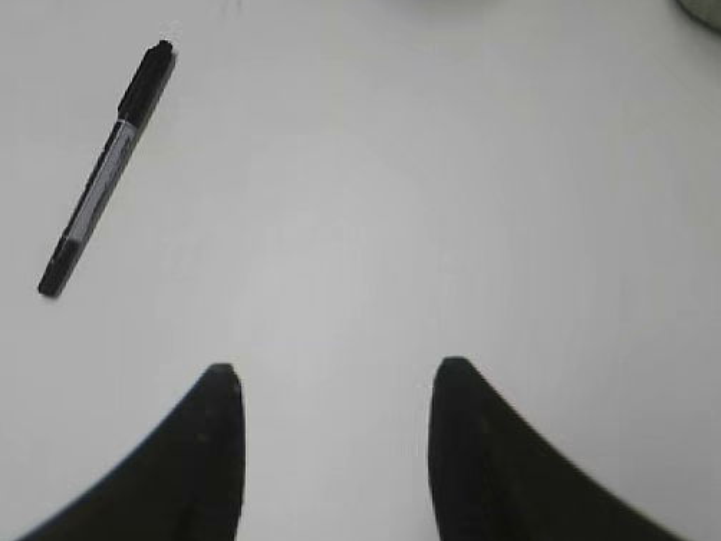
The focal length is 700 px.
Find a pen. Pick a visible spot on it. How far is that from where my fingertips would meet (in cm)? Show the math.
Where the fingertips would meet: at (339, 416), depth ≈ 12.1 cm
Pen: at (137, 102), depth ≈ 33.0 cm
Forward = object depth − fingertip depth = 33.0 − 12.1 = 20.9 cm
Right of the fingertips ≈ -9.6 cm
Down from the fingertips ≈ -10.3 cm
Total distance = √(forward² + right² + down²) = √(20.9² + (-9.6)² + (-10.3)²) = 25.2 cm
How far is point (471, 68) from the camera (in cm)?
32.5
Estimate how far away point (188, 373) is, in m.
0.30
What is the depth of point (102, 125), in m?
0.33
